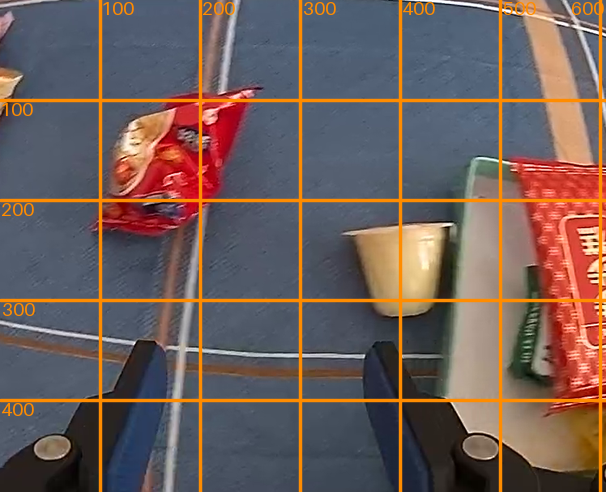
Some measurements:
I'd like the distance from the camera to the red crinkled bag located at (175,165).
around 7.7 inches
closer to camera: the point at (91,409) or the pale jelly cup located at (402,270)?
the point at (91,409)
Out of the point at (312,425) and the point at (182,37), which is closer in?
the point at (312,425)
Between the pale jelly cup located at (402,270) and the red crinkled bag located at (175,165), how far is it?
around 4.0 inches
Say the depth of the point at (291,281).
around 8.7 inches
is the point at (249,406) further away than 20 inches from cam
no
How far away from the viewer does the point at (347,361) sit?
around 8.3 inches
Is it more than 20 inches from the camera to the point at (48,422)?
no
